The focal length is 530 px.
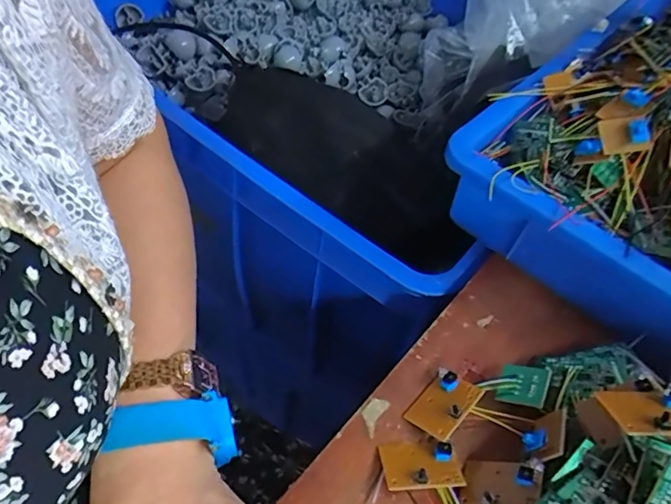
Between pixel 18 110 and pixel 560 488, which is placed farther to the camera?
pixel 560 488

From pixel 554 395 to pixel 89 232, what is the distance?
29.1cm

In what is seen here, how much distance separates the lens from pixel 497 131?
42.6 centimetres

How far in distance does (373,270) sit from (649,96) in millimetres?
246

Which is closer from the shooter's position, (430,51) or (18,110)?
(18,110)

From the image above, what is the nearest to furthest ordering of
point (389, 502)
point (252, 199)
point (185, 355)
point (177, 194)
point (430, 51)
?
1. point (185, 355)
2. point (389, 502)
3. point (177, 194)
4. point (252, 199)
5. point (430, 51)

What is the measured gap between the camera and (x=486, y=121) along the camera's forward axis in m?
0.424

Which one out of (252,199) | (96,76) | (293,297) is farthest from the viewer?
(293,297)

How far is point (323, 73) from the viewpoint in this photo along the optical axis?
0.681 meters

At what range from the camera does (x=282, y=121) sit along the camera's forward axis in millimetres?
521

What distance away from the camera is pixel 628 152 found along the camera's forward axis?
0.395 metres

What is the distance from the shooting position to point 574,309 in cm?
40.9

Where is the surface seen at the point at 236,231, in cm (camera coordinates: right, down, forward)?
(-10.7, -2.2, 57.0)

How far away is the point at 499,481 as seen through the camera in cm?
30.5

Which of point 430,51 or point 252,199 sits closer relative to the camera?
point 252,199

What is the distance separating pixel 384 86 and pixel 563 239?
407 millimetres

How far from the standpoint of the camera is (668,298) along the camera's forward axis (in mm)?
335

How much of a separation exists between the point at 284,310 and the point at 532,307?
0.301m

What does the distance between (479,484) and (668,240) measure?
0.214 meters

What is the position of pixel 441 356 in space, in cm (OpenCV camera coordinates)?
(7.2, 7.2, 37.0)

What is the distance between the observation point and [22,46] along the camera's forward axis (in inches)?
7.26

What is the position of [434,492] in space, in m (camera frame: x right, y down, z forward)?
(0.055, 0.135, 0.304)

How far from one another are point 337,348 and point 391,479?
299mm
